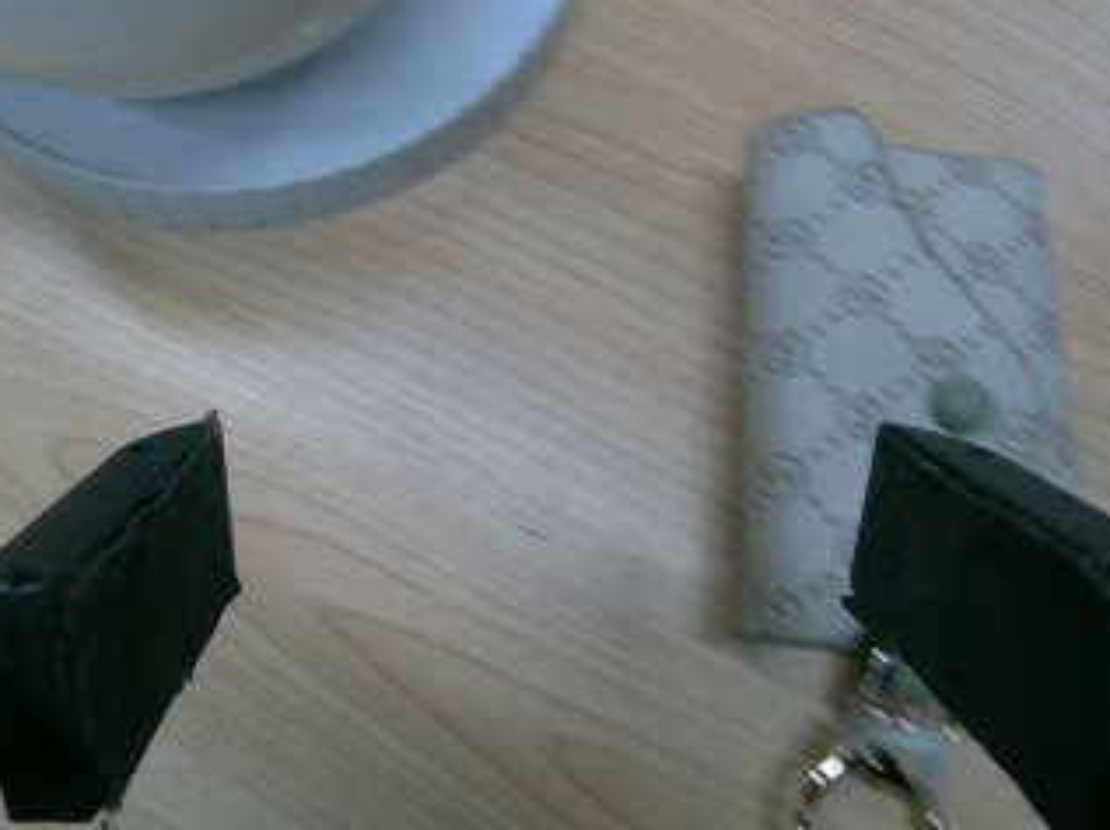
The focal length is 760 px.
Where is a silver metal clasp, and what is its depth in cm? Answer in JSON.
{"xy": [894, 733], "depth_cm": 13.5}
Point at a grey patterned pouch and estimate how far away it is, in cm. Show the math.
Location: (901, 267)
Edge pixels: (752, 378), (1067, 382)
Apparent size = √((1067 - 752)² + (382 - 378)²) = 315 px
Physical size ≈ 6.2 cm
Depth = focal length × physical size / apparent size = 760 × 6.2 / 315 = 15.0 cm
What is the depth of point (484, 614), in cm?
15.0
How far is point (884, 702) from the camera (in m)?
0.137
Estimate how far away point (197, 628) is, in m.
0.085
